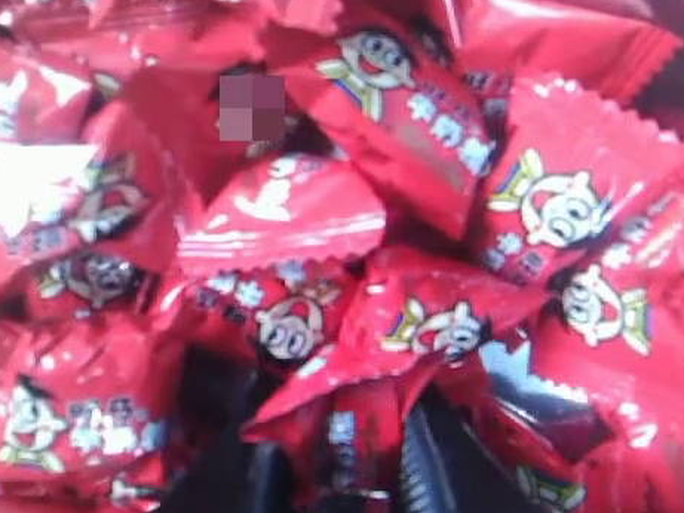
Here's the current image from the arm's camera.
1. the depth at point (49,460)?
Roughly 10.4 cm
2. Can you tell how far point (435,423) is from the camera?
Roughly 9.1 cm
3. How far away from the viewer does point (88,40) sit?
Roughly 10.8 cm
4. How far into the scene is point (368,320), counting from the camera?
Roughly 9.8 cm
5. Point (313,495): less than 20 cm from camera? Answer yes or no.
Yes
